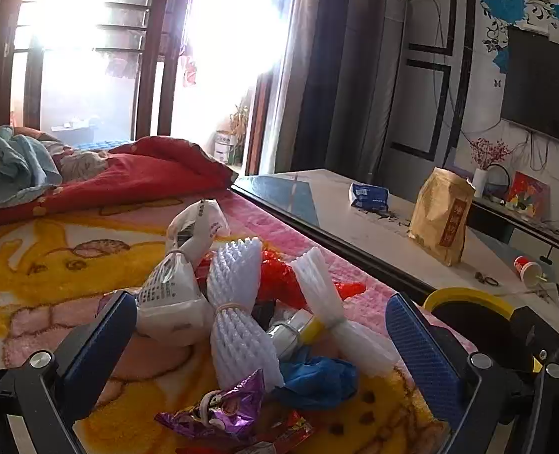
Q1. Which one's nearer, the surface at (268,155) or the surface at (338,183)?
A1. The surface at (338,183).

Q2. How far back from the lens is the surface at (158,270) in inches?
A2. 10 in.

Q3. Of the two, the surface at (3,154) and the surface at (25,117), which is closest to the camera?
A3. The surface at (3,154).

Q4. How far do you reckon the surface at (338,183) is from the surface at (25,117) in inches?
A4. 64 in.

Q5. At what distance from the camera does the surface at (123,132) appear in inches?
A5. 60 in.

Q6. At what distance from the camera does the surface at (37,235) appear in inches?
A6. 14 in.

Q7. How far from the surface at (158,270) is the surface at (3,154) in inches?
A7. 16 in.

